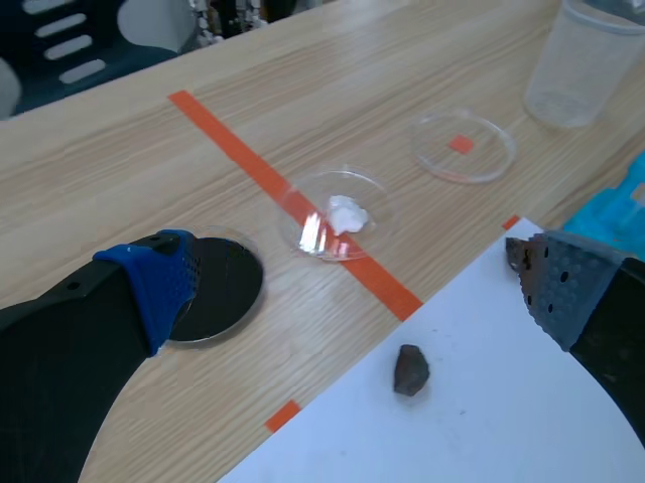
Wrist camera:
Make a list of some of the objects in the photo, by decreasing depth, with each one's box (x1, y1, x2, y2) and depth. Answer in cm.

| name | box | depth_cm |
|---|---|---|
| dark green chair | [0, 0, 177, 114] | 87.4 |
| clear petri dish | [412, 110, 517, 184] | 35.4 |
| clear plastic cup | [525, 0, 645, 128] | 31.7 |
| clear petri dish | [277, 166, 396, 262] | 30.2 |
| white cotton piece | [328, 195, 369, 236] | 28.5 |
| bright blue plastic object | [564, 153, 645, 261] | 27.2 |
| dark brown rock | [506, 237, 524, 273] | 26.4 |
| black round disc | [170, 238, 264, 342] | 26.3 |
| white paper sheet | [221, 237, 645, 483] | 22.1 |
| dark brown rock | [394, 344, 430, 396] | 21.2 |
| bright blue plastic object | [93, 230, 199, 356] | 9.7 |

